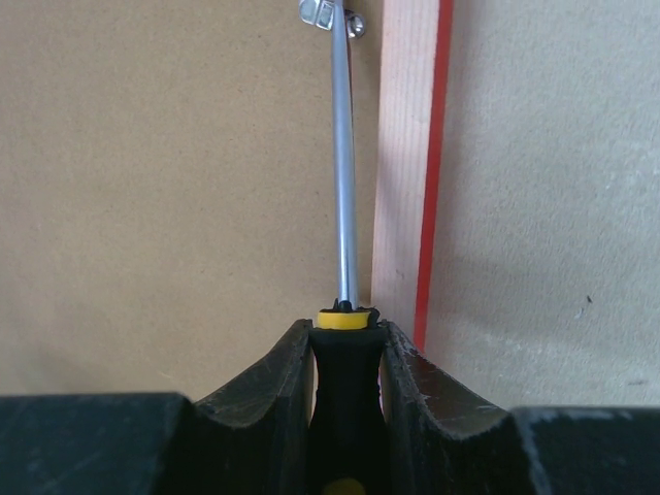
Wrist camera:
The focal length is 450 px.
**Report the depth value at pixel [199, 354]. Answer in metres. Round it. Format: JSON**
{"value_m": 0.21}

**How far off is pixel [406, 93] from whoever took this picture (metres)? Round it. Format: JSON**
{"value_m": 0.13}

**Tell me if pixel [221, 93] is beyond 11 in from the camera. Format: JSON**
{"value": false}

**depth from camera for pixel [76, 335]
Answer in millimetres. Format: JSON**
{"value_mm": 244}

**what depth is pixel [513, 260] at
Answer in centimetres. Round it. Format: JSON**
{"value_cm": 15}

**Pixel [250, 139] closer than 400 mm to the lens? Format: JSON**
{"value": true}

